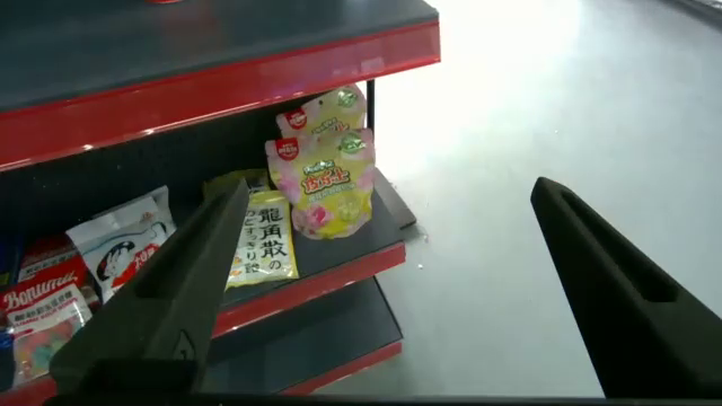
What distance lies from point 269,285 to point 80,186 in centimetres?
40.0

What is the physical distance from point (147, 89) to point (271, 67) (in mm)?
98

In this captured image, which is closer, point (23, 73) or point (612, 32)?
point (23, 73)

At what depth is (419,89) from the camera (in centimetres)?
191.8

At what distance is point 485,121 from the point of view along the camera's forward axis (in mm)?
1772

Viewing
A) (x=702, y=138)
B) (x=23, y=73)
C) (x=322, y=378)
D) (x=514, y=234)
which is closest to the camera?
(x=23, y=73)

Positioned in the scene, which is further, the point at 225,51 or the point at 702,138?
the point at 702,138

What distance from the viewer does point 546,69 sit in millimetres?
2005

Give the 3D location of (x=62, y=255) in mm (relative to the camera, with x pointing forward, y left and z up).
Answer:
(650, 525, -93)

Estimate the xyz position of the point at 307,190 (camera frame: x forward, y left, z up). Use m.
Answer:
(0.619, 0.091, 0.020)

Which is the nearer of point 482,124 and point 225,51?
point 225,51

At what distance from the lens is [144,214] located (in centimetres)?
67.2

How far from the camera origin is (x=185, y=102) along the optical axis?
0.302 meters

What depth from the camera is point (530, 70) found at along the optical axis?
6.554 feet

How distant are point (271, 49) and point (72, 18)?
22.2cm

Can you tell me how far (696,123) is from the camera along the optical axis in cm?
170.6

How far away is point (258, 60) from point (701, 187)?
1.892 meters

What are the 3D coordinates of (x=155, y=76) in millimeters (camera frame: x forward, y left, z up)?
(293, 163, 99)

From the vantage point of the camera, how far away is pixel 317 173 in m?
0.606

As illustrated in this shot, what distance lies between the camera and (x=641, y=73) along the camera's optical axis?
196.2 cm

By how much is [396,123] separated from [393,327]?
1.042m

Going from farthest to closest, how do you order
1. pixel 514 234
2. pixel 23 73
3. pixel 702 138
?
pixel 702 138 → pixel 514 234 → pixel 23 73

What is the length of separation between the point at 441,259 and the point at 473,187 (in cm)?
38.0
